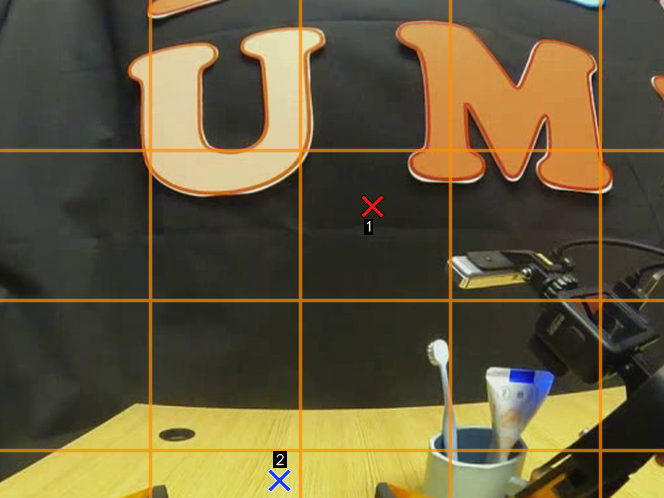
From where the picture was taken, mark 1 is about 0.637 m away.
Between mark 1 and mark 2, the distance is 0.452 m.
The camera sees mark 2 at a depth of 0.425 m.
